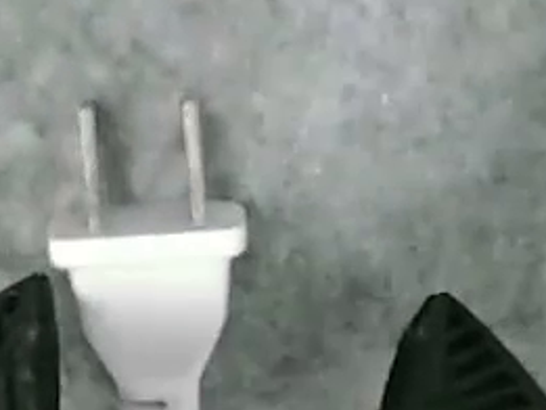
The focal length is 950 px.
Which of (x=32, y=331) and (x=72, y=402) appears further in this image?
(x=72, y=402)

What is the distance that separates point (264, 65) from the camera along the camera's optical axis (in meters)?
0.127

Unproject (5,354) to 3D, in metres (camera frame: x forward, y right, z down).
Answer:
(0.114, -0.032, 0.018)

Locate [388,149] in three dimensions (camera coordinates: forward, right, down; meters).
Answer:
(0.135, 0.016, -0.008)

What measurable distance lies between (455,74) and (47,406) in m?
0.070

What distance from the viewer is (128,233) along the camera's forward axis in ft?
0.410

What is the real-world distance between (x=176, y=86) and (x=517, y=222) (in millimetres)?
54

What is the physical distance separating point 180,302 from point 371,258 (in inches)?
1.19

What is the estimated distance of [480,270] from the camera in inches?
5.79

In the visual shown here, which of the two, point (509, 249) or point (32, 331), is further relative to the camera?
point (509, 249)

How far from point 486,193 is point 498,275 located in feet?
0.046

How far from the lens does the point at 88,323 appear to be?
0.411ft

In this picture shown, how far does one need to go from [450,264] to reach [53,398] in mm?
61

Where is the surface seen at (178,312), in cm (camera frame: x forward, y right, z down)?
(13.0, -1.3, 1.5)

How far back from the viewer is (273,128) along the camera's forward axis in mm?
131

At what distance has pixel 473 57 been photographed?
0.132 metres

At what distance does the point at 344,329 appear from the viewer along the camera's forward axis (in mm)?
147

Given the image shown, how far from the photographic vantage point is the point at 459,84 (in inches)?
5.25

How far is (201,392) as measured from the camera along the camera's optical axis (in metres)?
0.148

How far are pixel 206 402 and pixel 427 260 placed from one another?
0.131 ft
